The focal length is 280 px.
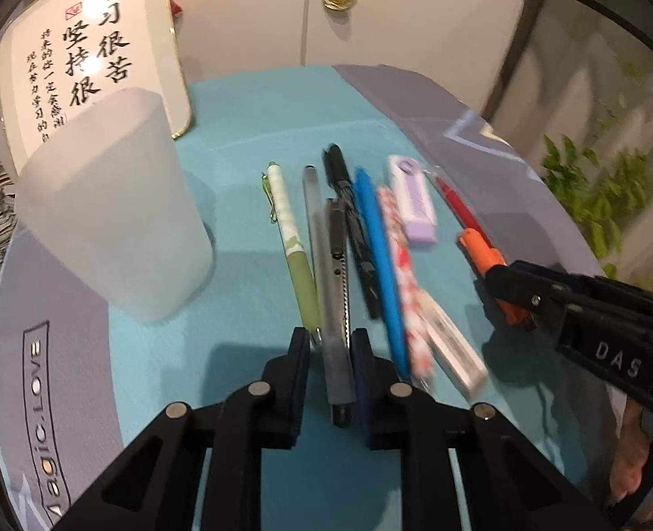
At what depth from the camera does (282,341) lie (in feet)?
0.42

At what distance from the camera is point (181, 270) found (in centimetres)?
11.6

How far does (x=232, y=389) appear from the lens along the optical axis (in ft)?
0.37

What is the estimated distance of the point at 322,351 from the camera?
12.5 cm

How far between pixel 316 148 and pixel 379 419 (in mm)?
196

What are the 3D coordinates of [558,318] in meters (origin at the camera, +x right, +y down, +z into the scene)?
(0.091, 0.021, 0.078)

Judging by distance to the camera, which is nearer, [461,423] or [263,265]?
[461,423]

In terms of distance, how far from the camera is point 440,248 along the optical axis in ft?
0.54

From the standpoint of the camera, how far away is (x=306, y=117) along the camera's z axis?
0.23m

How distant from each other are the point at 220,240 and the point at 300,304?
6.5cm

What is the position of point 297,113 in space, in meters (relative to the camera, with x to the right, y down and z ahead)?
(-0.028, -0.147, 0.235)

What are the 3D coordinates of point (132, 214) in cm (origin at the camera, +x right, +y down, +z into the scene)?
(-6.6, -1.7, 7.5)

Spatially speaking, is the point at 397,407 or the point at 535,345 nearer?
the point at 397,407

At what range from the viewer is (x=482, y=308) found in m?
0.14

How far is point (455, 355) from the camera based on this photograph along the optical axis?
0.12 m

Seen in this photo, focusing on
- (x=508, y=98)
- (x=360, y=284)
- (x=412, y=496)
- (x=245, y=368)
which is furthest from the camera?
(x=508, y=98)

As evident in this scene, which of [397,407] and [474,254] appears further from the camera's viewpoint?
[474,254]

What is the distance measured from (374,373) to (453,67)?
743 mm

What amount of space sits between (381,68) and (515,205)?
12.07 inches

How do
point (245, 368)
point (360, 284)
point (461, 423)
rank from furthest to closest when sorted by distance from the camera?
point (360, 284) → point (245, 368) → point (461, 423)

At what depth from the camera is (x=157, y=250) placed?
9.5cm

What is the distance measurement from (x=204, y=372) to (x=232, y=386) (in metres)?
0.01

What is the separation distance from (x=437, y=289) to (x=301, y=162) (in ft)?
0.43
